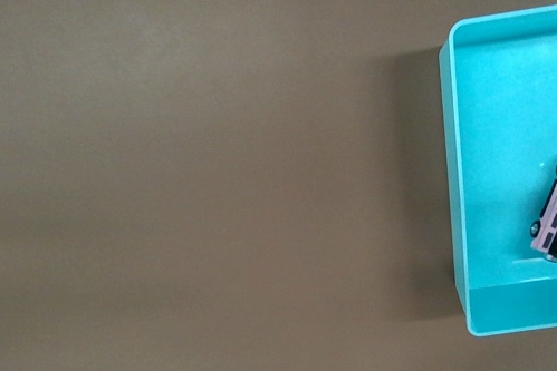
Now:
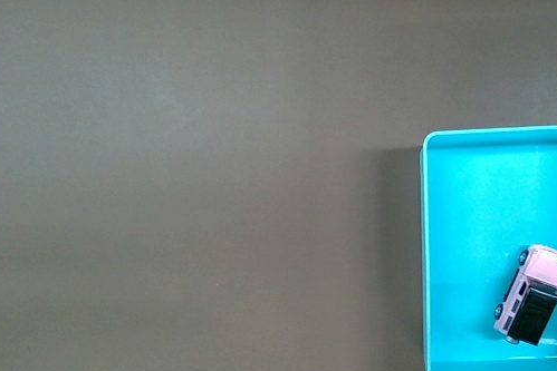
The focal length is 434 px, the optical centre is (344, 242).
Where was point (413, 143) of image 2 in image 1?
[431, 43]
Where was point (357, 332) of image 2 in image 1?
[383, 266]
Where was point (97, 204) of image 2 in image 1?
[77, 152]
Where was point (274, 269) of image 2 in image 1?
[285, 205]
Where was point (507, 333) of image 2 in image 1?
[547, 251]
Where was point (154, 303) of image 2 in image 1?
[159, 256]
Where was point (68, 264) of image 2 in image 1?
[58, 224]
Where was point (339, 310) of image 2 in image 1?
[361, 244]
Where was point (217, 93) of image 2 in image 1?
[194, 4]
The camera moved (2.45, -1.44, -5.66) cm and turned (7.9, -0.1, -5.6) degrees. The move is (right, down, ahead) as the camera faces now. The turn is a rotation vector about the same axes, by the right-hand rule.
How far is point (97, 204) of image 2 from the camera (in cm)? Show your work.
Same point in image 1: (77, 152)
Lens distortion: small
Corrected for the turn = (77, 152) rotated by (-7.9, 0.1, 5.6) degrees = (91, 188)
Shift in y = 188 - 204 = -16 px
Pixels from centre = 188 - 242 = -54 px
Depth = (focal length · move down - pixels from centre · move ahead) / shift = (434 · (-1.44) - (-54) · (-5.66)) / (-16) = (-624.96 - 305.64) / (-16) = -930.6 / (-16) = 58.2 cm
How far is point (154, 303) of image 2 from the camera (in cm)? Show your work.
Same point in image 1: (159, 256)
Lens distortion: small
Corrected for the turn = (159, 256) rotated by (-7.9, 0.1, 5.6) degrees = (154, 298)
Shift in y = 298 - 303 = -5 px, too small to triangulate
Estimated depth ≈ 60.2 cm
